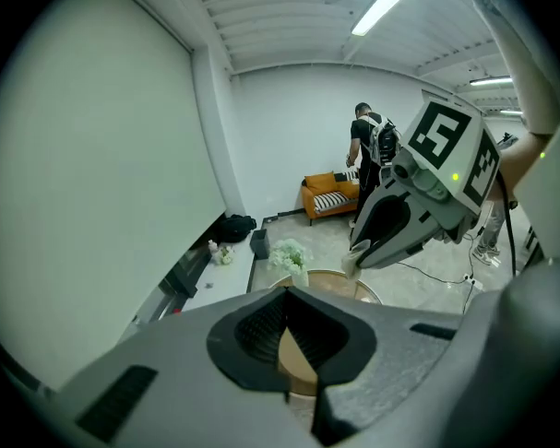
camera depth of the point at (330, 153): 2.3 metres.
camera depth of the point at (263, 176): 2.4 metres.
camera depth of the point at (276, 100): 1.9 metres.
